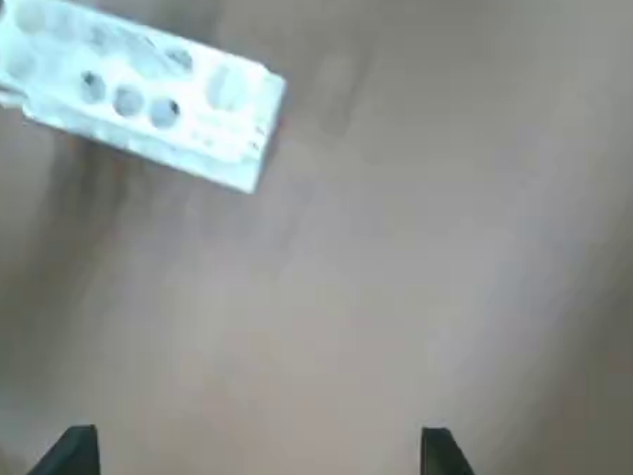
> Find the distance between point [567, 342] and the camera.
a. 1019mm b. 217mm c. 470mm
c.
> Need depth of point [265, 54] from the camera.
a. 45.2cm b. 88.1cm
a.
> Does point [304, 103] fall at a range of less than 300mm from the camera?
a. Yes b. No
b.
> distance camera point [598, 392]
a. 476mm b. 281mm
a.
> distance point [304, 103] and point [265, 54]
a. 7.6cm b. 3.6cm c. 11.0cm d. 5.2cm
d.
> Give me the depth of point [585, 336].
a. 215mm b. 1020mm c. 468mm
c.
